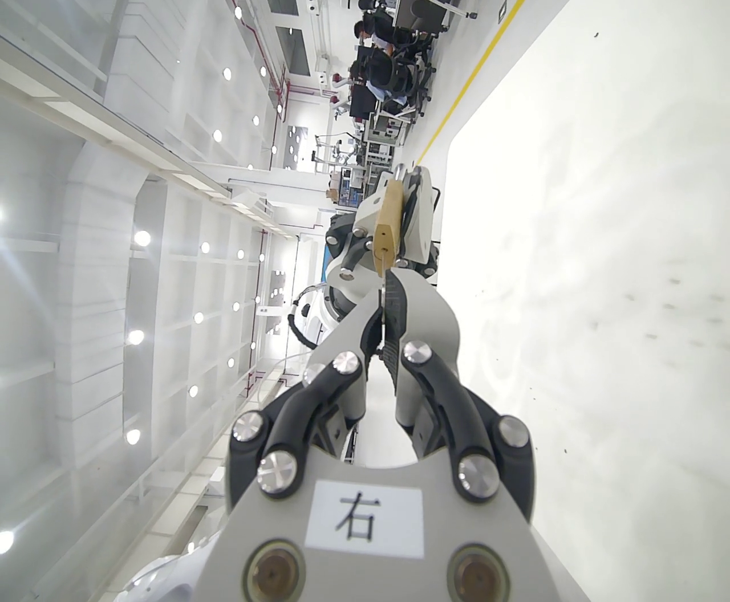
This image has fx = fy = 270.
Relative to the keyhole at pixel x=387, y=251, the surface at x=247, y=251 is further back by 5789 mm.
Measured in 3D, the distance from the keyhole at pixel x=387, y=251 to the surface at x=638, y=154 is 202 mm.
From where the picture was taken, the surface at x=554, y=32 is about 271 mm away.
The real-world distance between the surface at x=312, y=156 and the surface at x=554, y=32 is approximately 6177 mm.
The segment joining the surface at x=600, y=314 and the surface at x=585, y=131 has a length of 163 mm.
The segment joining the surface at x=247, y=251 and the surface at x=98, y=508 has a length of 4649 mm.
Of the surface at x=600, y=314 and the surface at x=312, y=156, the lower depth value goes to the surface at x=600, y=314.
